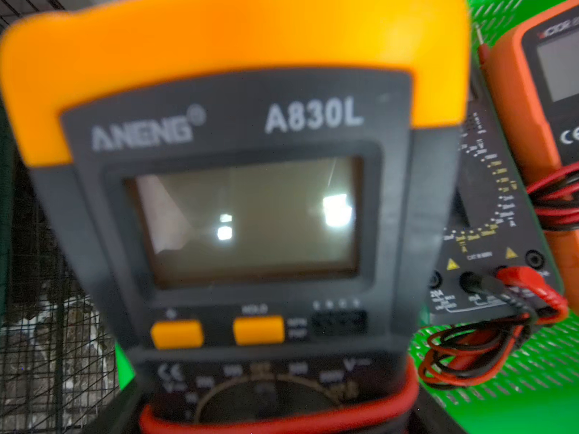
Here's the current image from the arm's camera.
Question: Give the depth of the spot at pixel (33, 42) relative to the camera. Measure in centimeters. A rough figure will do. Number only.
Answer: 4

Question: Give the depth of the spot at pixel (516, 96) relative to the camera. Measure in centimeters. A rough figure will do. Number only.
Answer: 15

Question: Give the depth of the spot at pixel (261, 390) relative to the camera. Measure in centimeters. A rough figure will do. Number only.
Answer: 6

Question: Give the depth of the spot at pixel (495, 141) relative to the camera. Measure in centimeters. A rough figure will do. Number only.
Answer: 15

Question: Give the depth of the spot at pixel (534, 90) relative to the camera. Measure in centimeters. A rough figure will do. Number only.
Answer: 14

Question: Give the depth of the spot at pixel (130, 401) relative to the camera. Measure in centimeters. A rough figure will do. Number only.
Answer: 6

